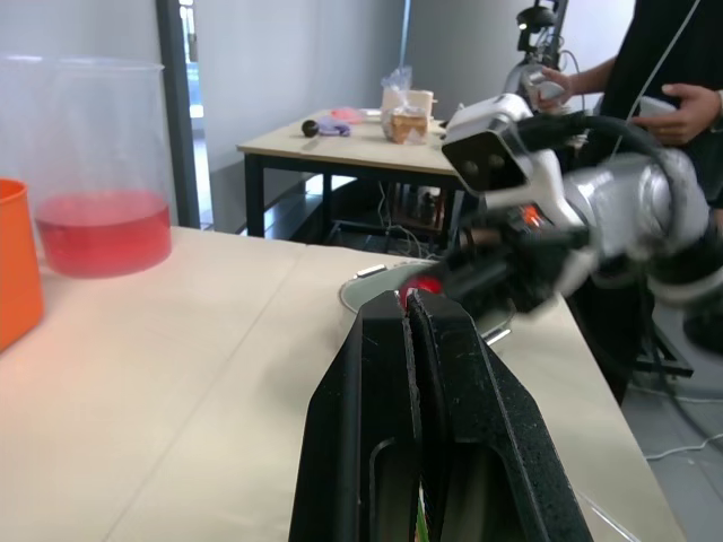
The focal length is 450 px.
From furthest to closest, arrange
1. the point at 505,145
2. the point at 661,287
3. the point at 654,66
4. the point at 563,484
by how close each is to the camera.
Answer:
the point at 654,66
the point at 661,287
the point at 505,145
the point at 563,484

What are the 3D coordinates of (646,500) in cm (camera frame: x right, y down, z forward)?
(21.1, 17.3, 34.0)

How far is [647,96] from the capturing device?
3.017 feet

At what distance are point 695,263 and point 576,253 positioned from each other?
0.385 ft

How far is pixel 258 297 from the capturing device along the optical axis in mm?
571

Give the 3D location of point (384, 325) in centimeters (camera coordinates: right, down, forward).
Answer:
(0.3, 0.9, 7.5)

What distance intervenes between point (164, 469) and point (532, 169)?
328mm

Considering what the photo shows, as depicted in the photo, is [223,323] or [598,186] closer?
[598,186]

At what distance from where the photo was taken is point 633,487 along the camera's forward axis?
35.0 centimetres

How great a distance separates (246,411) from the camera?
39.2cm

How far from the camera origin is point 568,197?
0.27 metres

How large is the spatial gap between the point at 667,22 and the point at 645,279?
847mm

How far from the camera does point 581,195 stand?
0.27 meters

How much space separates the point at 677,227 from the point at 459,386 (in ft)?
0.98

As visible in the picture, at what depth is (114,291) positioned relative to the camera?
0.56 m

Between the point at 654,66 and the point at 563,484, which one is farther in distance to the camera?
the point at 654,66

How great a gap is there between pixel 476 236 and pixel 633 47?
948mm

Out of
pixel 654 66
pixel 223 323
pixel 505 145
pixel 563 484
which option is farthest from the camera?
pixel 654 66

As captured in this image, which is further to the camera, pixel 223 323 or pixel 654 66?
pixel 654 66

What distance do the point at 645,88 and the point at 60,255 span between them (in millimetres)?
1087

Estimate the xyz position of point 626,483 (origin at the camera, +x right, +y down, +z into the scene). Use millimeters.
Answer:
(203, 166, 353)

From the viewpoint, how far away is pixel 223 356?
0.46 meters

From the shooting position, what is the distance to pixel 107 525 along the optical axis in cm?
29.0
